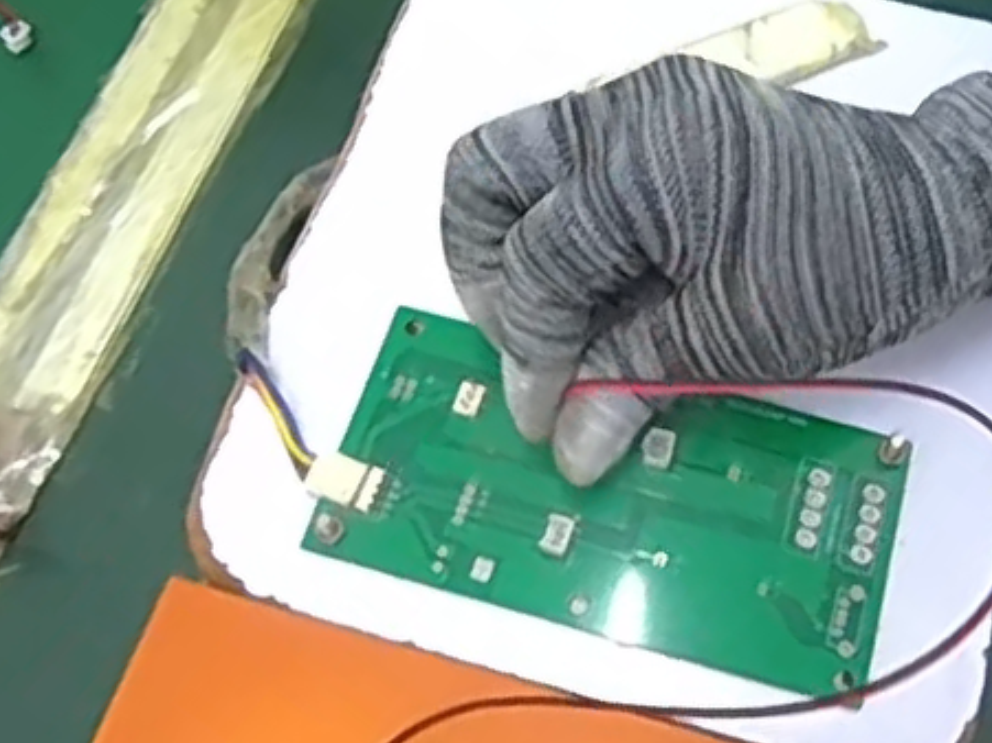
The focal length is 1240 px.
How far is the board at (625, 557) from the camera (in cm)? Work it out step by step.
Edge pixels: (345, 430), (886, 588)
True span ≈ 13.6 cm
Span in pixels = √((886 - 345)² + (588 - 430)²) = 564 px
Distance from the camera = focal length × true span / span in pixels = 1240 × 13.6 / 564 = 29.9 cm
